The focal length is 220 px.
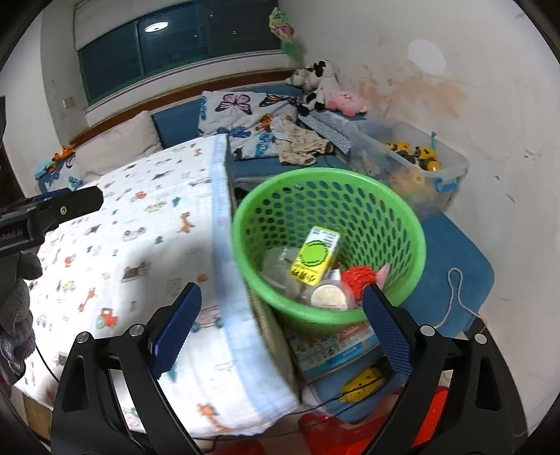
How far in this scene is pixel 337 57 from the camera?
3.318 ft

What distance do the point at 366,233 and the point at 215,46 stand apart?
215.5 centimetres

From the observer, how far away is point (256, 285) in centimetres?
22.5

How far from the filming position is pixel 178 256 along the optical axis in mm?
272

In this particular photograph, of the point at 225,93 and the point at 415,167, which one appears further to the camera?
the point at 225,93

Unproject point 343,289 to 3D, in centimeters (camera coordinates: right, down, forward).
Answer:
(9.0, 9.4, 29.7)

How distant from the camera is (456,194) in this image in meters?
0.620

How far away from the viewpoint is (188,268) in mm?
256

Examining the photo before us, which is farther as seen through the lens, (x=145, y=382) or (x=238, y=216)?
(x=238, y=216)

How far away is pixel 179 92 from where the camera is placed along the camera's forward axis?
4.043 feet

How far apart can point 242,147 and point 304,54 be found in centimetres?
105.0

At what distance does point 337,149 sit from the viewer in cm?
103.9

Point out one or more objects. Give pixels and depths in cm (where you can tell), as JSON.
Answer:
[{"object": "red stool", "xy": [350, 431]}, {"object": "green perforated basket", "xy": [280, 196], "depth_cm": 37.5}, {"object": "clear lidded cup", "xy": [329, 298]}, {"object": "red net wad", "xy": [359, 277]}, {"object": "yellow-green drink carton", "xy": [315, 256], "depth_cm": 34.0}]

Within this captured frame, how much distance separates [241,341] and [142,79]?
225.6 cm

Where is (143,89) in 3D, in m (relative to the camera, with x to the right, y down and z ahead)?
(-1.253, -1.239, 1.362)

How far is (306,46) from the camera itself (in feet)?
4.078

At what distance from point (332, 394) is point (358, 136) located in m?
0.820

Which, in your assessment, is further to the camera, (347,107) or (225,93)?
(225,93)
